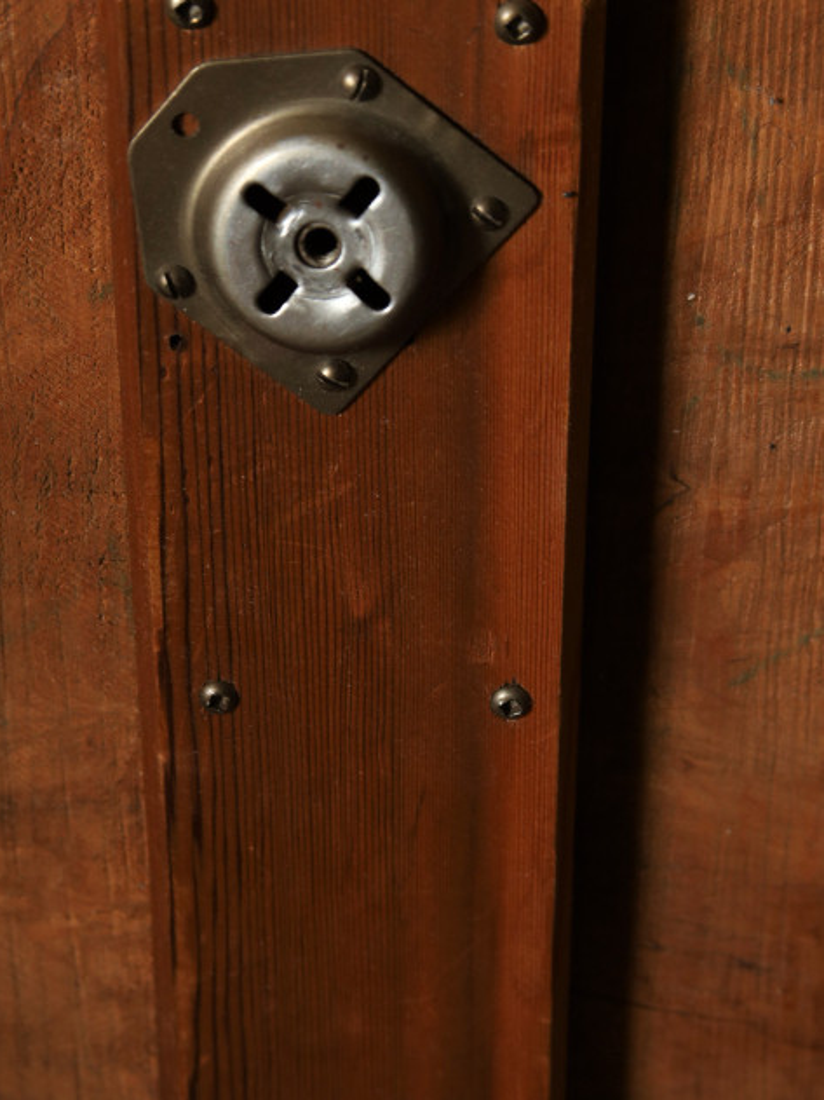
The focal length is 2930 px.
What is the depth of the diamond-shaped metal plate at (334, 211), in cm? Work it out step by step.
Edges: (169, 95), (442, 309)
True span ~ 7.3 cm
Span in pixels = sqrt((442 - 169)**2 + (309 - 95)**2) = 347 px
Depth = focal length * true span / span in pixels = 2930 * 7.3 / 347 = 61.6 cm
